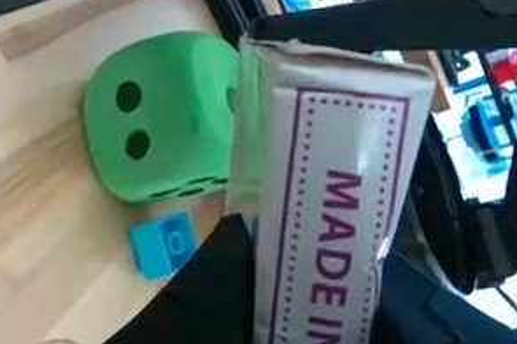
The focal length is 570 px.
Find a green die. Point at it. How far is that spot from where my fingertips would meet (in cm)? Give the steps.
Where the fingertips would meet: pixel (296, 248), depth ≈ 10.9 cm
Green die: pixel (158, 113), depth ≈ 29.7 cm
Ahead = object depth - fingertip depth = 29.7 - 10.9 = 18.8 cm
Right of the fingertips ≈ -5.3 cm
Down from the fingertips ≈ -3.8 cm
Straight-line distance = sqrt(ahead^2 + right^2 + down^2) = sqrt(18.8^2 + (-5.3)^2 + (-3.8)^2) = 19.9 cm
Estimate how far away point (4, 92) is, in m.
0.28
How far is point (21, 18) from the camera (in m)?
0.31
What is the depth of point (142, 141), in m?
0.30
